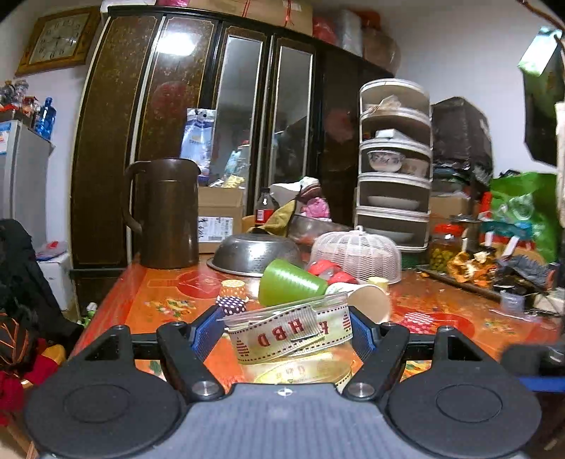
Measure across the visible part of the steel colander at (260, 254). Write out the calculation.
True size: about 21.5 cm
Opposite edges: (213, 256), (300, 254)
Size in pixels = sqrt((300 - 213)^2 + (256 - 254)^2) = 87 px
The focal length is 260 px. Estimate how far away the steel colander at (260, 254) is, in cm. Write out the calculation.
Depth = focal length * true size / size in pixels = 260 * 21.5 / 87 = 64.3 cm
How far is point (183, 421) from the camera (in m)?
0.047
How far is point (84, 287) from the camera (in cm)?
101.1
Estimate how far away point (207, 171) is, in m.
1.126
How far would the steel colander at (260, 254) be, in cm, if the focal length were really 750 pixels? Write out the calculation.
Depth = focal length * true size / size in pixels = 750 * 21.5 / 87 = 185.3 cm
